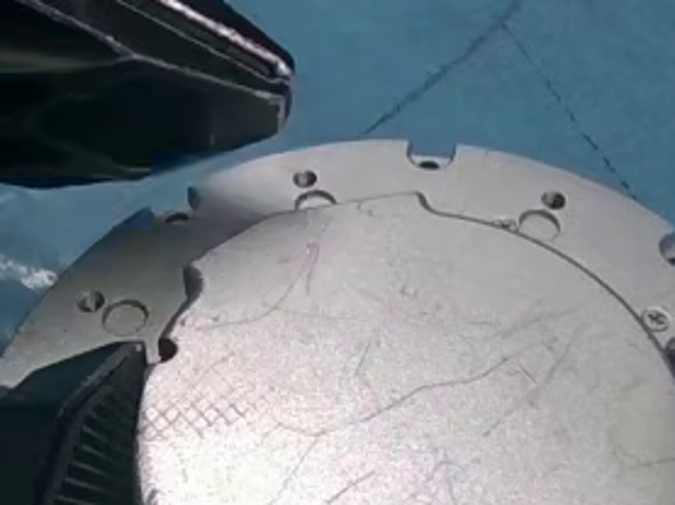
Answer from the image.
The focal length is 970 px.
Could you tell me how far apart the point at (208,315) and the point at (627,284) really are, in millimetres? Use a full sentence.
The Euclidean distance from the point at (208,315) to the point at (627,284) measures 50 millimeters.
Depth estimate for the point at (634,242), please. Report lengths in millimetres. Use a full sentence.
Seen from the camera, the point at (634,242) lies at a depth of 122 millimeters.
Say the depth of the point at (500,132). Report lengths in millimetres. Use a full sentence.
Along the camera's viewing axis, the point at (500,132) is 187 millimeters out.
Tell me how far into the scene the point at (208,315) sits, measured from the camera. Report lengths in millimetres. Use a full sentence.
The range from the camera to the point at (208,315) is 104 millimeters.
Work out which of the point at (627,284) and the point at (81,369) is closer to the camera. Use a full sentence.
Between the point at (627,284) and the point at (81,369), the one closer to the camera is the point at (81,369).
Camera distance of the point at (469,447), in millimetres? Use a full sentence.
Looking through the camera, the point at (469,447) is about 95 millimeters away.
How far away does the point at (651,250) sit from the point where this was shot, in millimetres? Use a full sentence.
The point at (651,250) appears at a camera distance of 121 millimeters.
